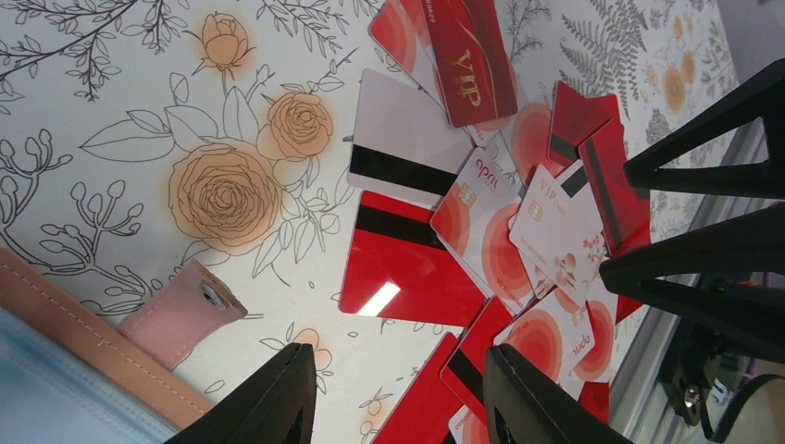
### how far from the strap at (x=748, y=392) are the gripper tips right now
The distance from the fingertips to the strap at (x=748, y=392) is 44.0 centimeters.

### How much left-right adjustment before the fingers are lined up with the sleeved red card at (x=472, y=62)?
The left/right displacement of the sleeved red card at (x=472, y=62) relative to the tool tip is 3.8 centimeters right.

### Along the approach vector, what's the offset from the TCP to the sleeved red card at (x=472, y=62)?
Only counting the approach direction, the sleeved red card at (x=472, y=62) is forward of the fingertip plane by 15.7 centimeters.

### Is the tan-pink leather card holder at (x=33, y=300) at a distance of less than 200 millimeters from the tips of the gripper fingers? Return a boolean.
true

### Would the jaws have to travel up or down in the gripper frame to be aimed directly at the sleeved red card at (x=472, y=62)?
To aim directly at the sleeved red card at (x=472, y=62), the end effector must shift, in its own frame, up.

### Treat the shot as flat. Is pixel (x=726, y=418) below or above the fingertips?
In the shot, pixel (x=726, y=418) is below the fingertips.

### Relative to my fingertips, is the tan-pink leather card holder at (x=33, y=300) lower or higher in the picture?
In the picture, the tan-pink leather card holder at (x=33, y=300) appears higher than the fingertips.

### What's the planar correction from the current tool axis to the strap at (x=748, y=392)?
The sideways and vertical offset from the gripper's axis to the strap at (x=748, y=392) is 32.2 centimeters right and 22.6 centimeters down.

